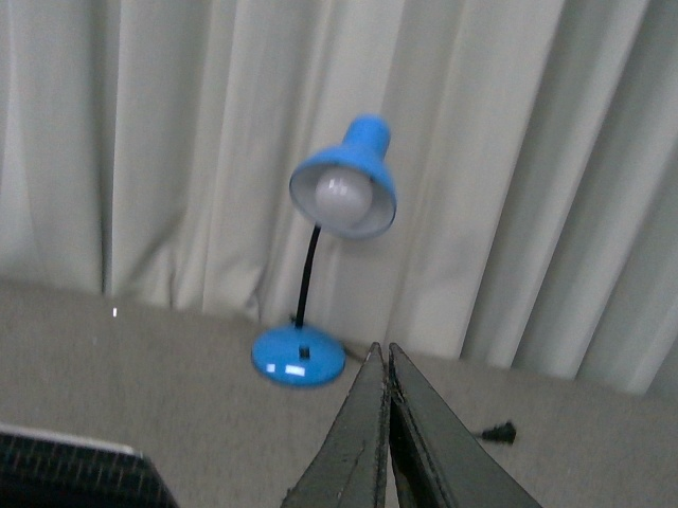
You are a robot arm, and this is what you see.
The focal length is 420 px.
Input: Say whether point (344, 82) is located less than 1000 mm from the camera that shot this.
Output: yes
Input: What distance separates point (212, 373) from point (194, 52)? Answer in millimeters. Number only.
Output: 440
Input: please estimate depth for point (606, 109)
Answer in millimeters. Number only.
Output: 538
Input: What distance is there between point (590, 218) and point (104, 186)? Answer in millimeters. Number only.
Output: 738
